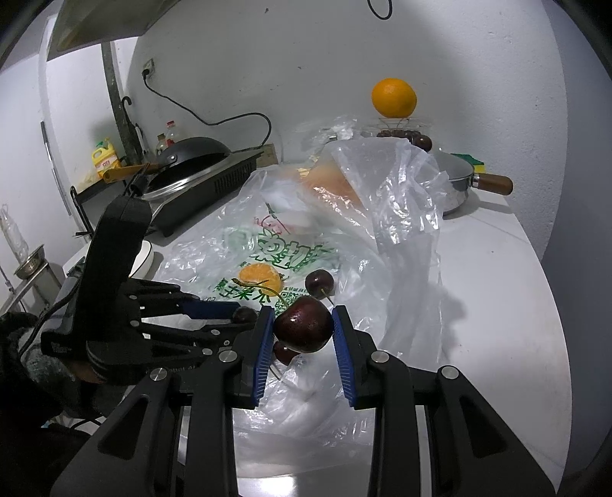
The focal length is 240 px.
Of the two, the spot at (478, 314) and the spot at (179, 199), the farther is the spot at (179, 199).
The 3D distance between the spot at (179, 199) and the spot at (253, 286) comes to 30.1 centimeters.
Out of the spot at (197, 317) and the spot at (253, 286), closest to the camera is the spot at (197, 317).
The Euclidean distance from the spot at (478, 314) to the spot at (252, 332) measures 20.0 centimeters.
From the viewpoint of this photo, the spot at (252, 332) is 9.7 centimeters away.
